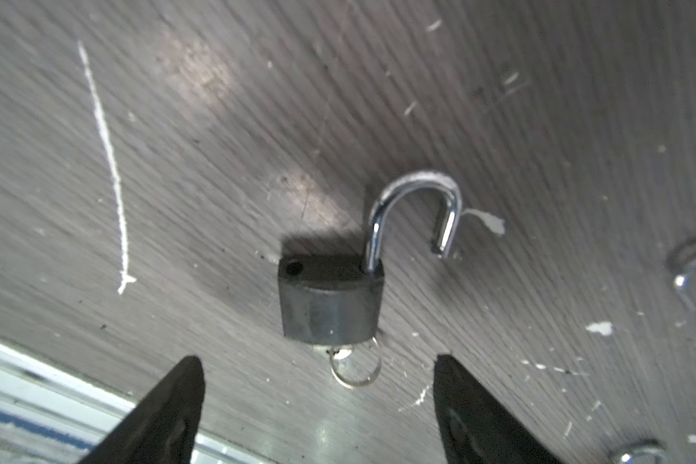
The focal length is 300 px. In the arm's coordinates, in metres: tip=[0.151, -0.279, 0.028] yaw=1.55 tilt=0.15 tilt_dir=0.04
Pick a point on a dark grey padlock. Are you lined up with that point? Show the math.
Dark grey padlock: pixel (329, 301)
Where the gripper would land: (311, 311)
Gap right in the picture ≈ 0.006 m
Gap up in the picture ≈ 0.023 m
Picture right, in the arm's axes = (cos(yaw), sin(yaw)) = (cos(1.55), sin(1.55)) = (0.021, 1.000)
Picture up, in the arm's axes = (-sin(yaw), cos(yaw)) = (-1.000, 0.021)
Move = gap right · picture right + gap up · picture up = 0.006 · (0.021, 1.000) + 0.023 · (-1.000, 0.021) = (-0.023, 0.006) m
Target = tip + move = (0.151, -0.279) + (-0.023, 0.006) = (0.128, -0.273) m
Length of the move = √((-0.023)² + 0.006²) = 0.024 m
Lined up (within 0.02 m)? 0.024 ≥ 0.02, so no
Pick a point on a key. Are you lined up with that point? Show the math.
Key: pixel (355, 367)
Where the gripper would land: (311, 311)
Gap right in the picture ≈ 0.020 m
Gap up in the picture ≈ -0.036 m
Picture right, in the arm's axes = (cos(yaw), sin(yaw)) = (cos(1.55), sin(1.55)) = (0.021, 1.000)
Picture up, in the arm's axes = (-sin(yaw), cos(yaw)) = (-1.000, 0.021)
Move = gap right · picture right + gap up · picture up = 0.020 · (0.021, 1.000) + (-0.036) · (-1.000, 0.021) = (0.036, 0.019) m
Target = tip + move = (0.151, -0.279) + (0.036, 0.019) = (0.187, -0.260) m
Length of the move = √(0.036² + 0.019²) = 0.041 m
Lined up (within 0.02 m)? 0.041 ≥ 0.02, so no
